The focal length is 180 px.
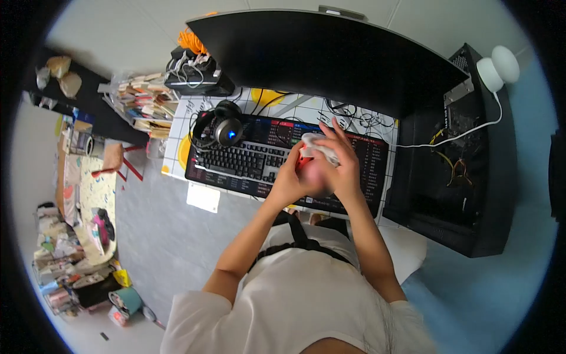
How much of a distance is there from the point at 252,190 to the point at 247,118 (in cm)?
25.7

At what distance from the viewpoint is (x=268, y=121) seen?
0.64m

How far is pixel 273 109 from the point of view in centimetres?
64.1

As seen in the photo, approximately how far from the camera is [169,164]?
695 millimetres

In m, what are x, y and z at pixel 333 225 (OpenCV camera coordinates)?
(0.178, 0.203, 0.721)

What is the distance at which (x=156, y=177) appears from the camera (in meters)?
1.60

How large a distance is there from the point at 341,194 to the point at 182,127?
72.6 cm

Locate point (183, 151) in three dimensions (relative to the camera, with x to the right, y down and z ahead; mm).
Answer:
(-458, -107, 677)

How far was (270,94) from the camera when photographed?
64.1 centimetres

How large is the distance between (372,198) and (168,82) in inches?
37.09

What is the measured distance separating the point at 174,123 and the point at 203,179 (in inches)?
12.64

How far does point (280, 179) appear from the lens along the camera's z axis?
1.105 feet

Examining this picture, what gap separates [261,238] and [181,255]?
2.04 meters

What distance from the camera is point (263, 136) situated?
25.09 inches

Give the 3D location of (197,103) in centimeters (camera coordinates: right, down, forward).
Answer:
(-40.6, -31.7, 67.8)

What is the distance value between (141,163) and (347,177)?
2.39 meters

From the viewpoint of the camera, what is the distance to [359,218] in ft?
1.03

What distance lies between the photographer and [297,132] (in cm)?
62.1
